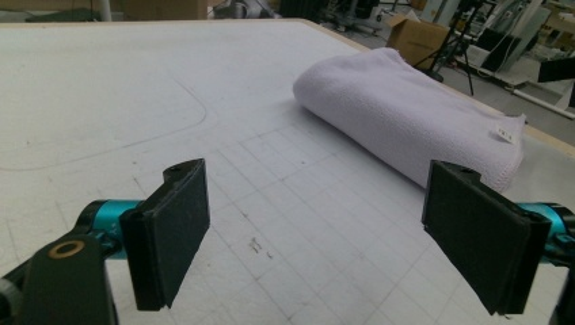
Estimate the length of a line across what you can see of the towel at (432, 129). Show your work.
Real size: about 17.4 cm
Opposite edges: (309, 68), (514, 171)
Apparent size = sqrt((514 - 309)^2 + (171 - 68)^2) = 229 px
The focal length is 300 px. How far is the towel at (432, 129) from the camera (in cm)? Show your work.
Depth = focal length * real size / apparent size = 300 * 17.4 / 229 = 22.8 cm
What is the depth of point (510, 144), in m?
0.236
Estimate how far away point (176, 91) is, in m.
0.268
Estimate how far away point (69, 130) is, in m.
0.199
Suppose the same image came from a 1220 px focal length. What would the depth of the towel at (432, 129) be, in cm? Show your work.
Depth = focal length * real size / apparent size = 1220 * 17.4 / 229 = 92.7 cm
